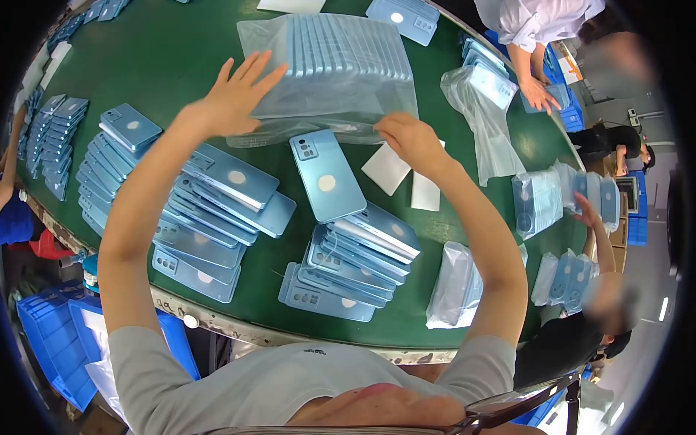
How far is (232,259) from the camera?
31.1cm

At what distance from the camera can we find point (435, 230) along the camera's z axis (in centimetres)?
45.7

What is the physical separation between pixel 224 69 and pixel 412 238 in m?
0.417

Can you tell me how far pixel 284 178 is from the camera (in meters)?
0.367

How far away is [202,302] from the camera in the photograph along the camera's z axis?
1.082 feet

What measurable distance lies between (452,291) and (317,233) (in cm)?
30.1

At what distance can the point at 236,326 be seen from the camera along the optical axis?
0.347m

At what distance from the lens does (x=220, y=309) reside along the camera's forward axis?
340mm

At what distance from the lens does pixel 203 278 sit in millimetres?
311

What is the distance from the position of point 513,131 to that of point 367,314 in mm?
679

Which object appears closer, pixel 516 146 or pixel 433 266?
pixel 433 266

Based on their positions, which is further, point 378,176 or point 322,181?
point 378,176

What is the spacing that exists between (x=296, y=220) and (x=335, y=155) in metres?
0.125

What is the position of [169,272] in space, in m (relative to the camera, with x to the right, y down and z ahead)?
(-0.307, 0.094, 0.294)

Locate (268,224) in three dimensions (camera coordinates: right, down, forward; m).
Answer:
(-0.116, 0.010, 0.318)

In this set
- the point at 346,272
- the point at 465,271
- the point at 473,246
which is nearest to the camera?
the point at 473,246

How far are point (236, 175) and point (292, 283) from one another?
195 millimetres

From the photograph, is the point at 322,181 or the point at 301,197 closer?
the point at 322,181

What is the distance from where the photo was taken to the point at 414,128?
1.027ft

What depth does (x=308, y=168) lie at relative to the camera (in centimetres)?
34.3

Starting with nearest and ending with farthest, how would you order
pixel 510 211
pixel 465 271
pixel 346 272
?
1. pixel 346 272
2. pixel 465 271
3. pixel 510 211

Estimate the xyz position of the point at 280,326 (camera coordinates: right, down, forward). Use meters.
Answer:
(-0.126, 0.207, 0.384)

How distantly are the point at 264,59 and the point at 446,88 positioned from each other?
424mm
